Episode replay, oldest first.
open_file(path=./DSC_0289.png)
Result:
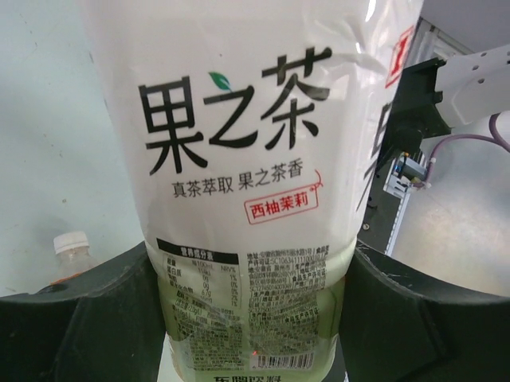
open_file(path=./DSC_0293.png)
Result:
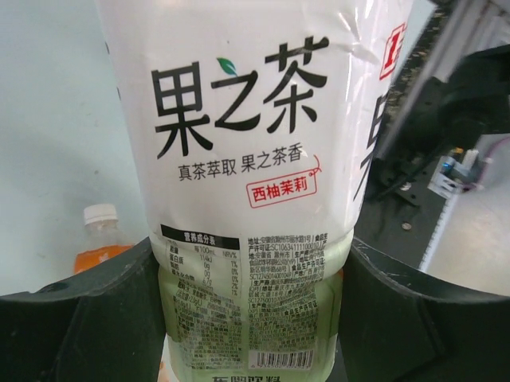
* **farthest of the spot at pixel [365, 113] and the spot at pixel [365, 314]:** The spot at pixel [365, 314].
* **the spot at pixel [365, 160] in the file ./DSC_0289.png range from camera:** 3.1 inches.
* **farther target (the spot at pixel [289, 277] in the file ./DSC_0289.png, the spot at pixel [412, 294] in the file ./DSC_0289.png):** The spot at pixel [289, 277] in the file ./DSC_0289.png.
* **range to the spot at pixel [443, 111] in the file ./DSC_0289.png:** 13.2 inches.
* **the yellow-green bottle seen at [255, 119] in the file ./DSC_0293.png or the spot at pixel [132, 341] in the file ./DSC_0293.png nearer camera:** The yellow-green bottle seen at [255, 119] in the file ./DSC_0293.png.
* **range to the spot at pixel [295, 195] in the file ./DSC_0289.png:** 3.0 inches.
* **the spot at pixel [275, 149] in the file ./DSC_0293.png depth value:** 2.9 inches.
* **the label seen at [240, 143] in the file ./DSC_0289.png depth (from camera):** 2.8 inches.
